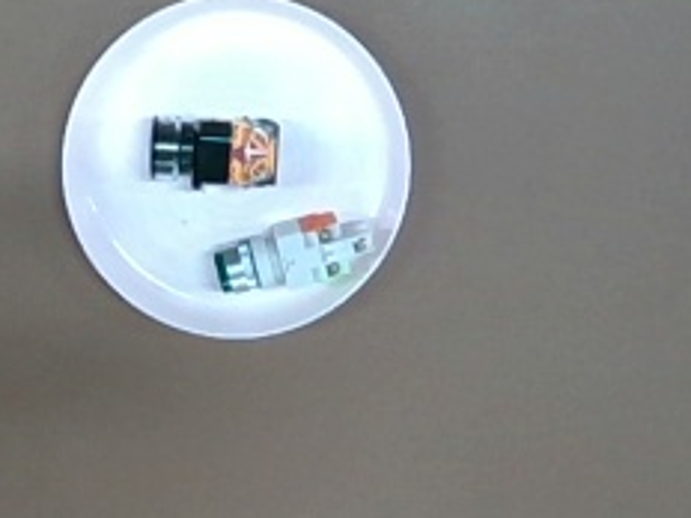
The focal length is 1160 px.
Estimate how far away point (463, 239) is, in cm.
63.2
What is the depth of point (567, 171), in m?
0.624
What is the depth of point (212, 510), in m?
0.660
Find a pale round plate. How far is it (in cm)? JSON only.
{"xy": [227, 55], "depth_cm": 61.5}
